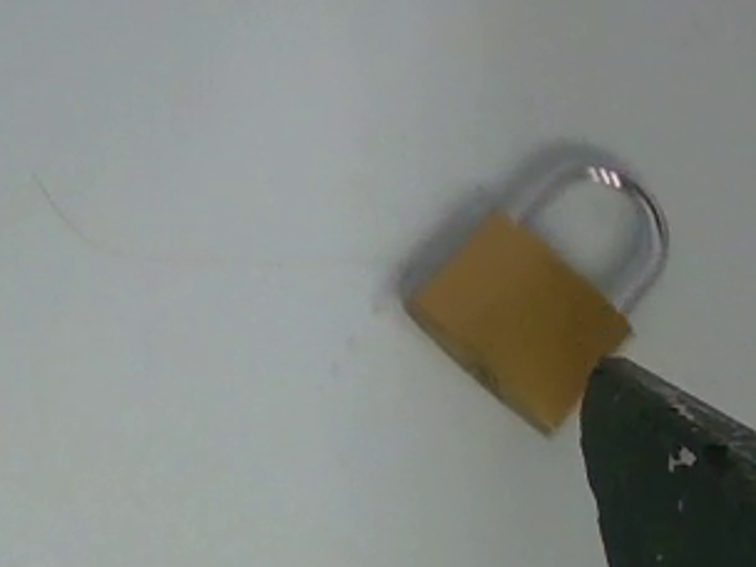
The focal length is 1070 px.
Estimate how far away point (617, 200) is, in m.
0.407
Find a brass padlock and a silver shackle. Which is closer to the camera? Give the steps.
Brass padlock: pixel (520, 317), depth ≈ 36.9 cm
Silver shackle: pixel (580, 165), depth ≈ 41.0 cm
Comparison: 36.9 < 41.0
Closer to the camera: brass padlock
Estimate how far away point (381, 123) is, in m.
0.406
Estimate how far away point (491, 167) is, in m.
0.405
